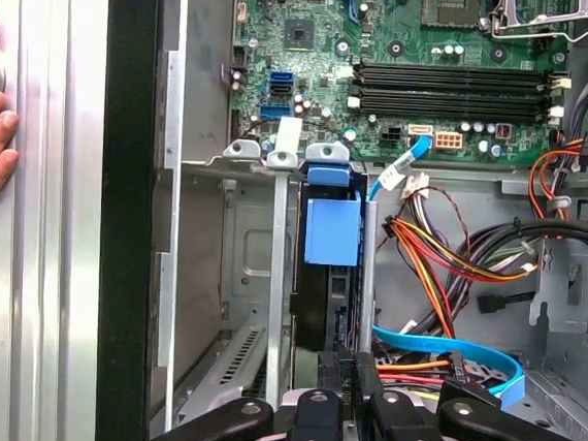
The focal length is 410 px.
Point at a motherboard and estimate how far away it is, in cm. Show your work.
Location: (370, 49)
Endpoints: (234, 52), (566, 65)
Apparent span = √((566 − 234)² + (65 − 52)²) = 332 px
Actual span ≈ 24.1 cm
Distance from the camera = focal length × actual span ÷ apparent span = 410 × 24.1 ÷ 332 = 29.8 cm
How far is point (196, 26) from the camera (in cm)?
23.6
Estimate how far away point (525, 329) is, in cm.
31.6
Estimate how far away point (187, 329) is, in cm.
22.9
